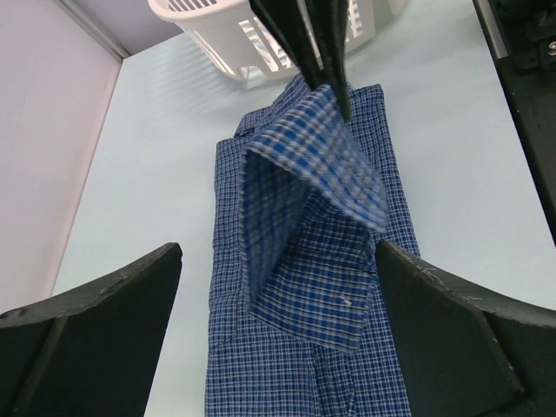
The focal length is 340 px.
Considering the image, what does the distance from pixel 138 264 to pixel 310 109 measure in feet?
0.28

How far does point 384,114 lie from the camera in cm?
42.2

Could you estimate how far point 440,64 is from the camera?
0.43m

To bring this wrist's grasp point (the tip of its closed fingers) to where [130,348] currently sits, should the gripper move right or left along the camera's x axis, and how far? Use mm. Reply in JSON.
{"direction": "left", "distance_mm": 42}

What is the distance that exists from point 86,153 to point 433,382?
75.9cm

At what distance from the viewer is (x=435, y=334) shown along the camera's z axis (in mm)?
89

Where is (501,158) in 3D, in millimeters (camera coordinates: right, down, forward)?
(229, -52, 349)

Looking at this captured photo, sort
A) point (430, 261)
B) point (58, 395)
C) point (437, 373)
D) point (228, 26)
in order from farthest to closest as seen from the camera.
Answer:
1. point (228, 26)
2. point (430, 261)
3. point (437, 373)
4. point (58, 395)

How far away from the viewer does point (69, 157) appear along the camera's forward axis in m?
0.65

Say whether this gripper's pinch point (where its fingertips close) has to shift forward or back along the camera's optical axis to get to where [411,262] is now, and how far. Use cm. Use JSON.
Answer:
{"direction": "back", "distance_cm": 3.6}

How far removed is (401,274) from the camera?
4.47 inches

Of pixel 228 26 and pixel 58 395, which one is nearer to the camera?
pixel 58 395

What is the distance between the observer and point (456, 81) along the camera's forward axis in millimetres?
410

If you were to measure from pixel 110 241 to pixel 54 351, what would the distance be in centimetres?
54.1

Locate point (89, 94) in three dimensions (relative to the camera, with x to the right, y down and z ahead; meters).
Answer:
(-0.418, -0.244, 0.714)

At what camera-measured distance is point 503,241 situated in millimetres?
316

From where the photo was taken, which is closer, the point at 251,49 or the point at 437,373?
the point at 437,373

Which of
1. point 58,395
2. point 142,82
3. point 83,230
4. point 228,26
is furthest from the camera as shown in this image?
point 142,82

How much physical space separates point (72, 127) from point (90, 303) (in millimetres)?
722

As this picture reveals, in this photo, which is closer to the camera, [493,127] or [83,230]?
[493,127]

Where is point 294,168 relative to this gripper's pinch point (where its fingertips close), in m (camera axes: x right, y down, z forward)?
(0.006, -0.031, -0.039)

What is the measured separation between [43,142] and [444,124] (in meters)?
0.67

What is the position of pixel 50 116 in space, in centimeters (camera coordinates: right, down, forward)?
(-44.1, -17.3, 62.9)

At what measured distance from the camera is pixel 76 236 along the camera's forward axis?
0.59 meters

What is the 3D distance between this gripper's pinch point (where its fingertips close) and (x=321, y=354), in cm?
22.6

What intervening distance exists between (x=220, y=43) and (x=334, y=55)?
0.38 metres

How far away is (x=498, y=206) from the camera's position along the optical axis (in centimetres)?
33.1
